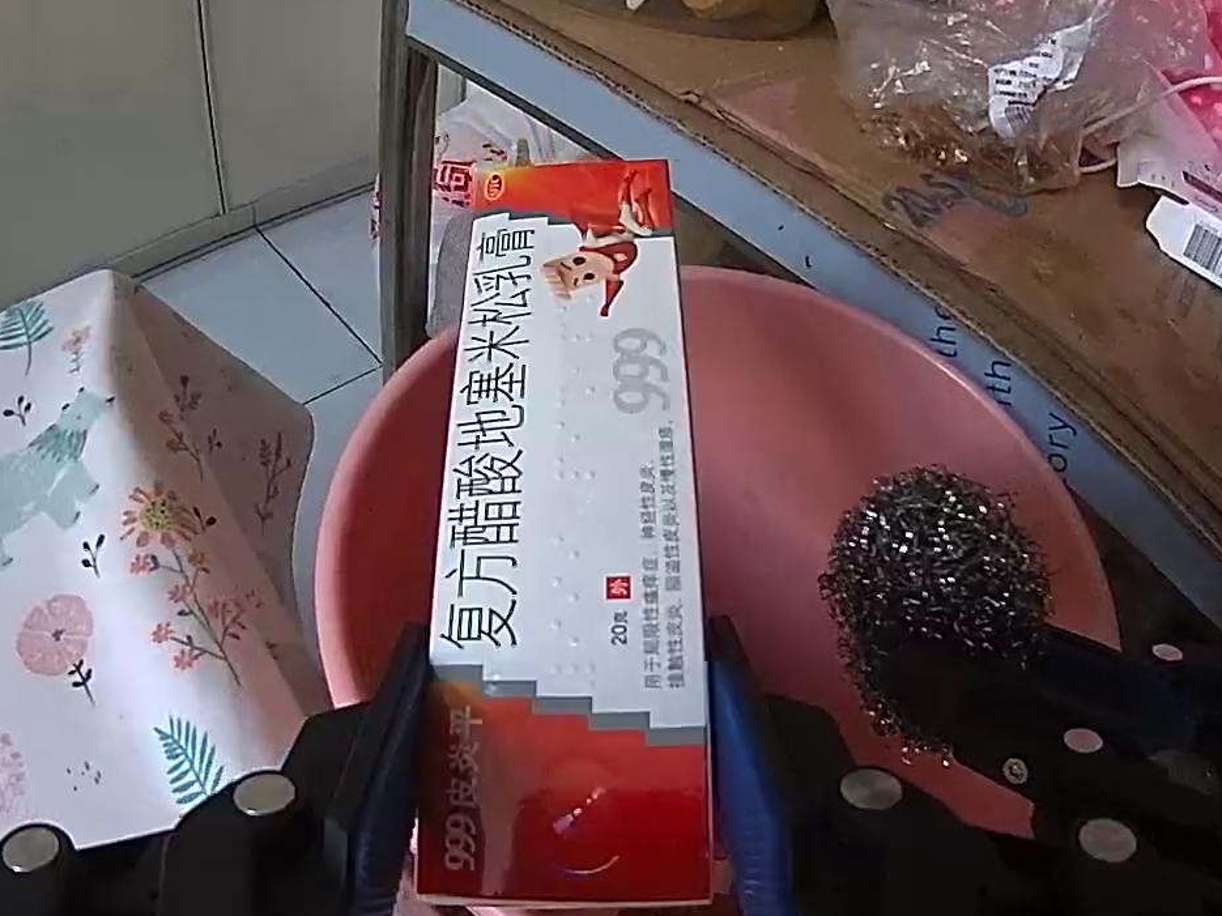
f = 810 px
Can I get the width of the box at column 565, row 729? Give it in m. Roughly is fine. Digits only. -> 0.04
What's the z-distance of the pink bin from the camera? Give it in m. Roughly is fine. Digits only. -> 0.28
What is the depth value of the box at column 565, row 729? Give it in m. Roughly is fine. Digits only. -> 0.10
